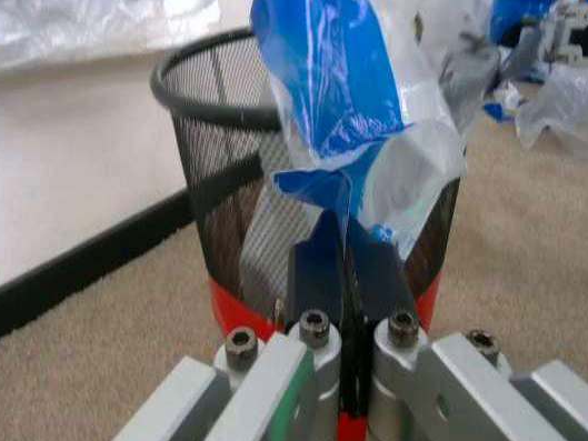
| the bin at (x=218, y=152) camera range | 20 cm |
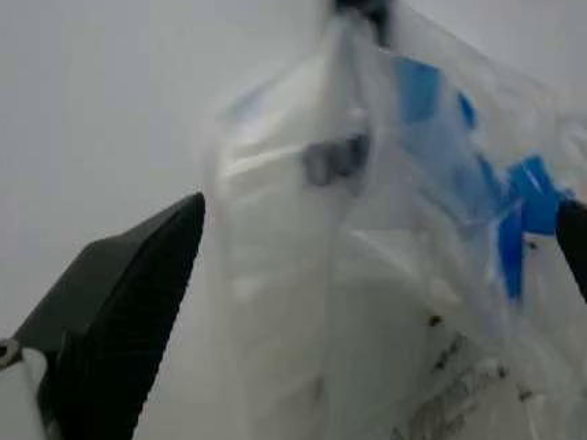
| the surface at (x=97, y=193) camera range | 33 cm |
